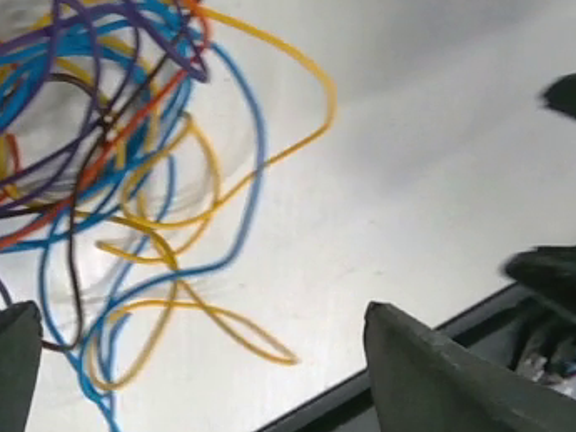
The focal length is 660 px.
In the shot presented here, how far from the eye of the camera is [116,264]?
7.97 inches

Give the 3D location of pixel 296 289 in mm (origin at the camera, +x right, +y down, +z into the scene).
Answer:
(3, 31, 274)

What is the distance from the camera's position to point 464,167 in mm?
311

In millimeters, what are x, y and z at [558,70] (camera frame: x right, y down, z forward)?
(123, -67, 320)

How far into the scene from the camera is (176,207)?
207mm

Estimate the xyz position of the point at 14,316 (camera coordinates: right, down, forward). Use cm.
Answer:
(-5.5, 2.0, 12.6)

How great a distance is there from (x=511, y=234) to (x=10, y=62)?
0.307 meters

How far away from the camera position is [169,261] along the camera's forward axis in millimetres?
217

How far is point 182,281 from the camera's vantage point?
0.227 metres

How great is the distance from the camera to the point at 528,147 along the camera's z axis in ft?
1.120

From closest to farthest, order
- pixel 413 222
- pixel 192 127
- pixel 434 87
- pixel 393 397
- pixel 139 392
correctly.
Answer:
pixel 393 397 → pixel 192 127 → pixel 139 392 → pixel 434 87 → pixel 413 222

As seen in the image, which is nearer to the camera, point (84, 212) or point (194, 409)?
point (84, 212)

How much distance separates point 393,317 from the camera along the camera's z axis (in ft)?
0.439

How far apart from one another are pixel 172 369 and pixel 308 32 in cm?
13.3

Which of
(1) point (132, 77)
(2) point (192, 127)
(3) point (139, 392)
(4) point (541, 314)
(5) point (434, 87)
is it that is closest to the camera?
(1) point (132, 77)

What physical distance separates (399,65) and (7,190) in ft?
0.479

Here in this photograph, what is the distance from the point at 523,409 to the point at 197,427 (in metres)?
0.216

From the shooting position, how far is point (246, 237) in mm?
237

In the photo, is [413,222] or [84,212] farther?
[413,222]

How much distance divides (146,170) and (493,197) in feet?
0.694

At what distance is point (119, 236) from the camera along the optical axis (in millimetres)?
198

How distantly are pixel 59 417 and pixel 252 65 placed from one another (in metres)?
0.137
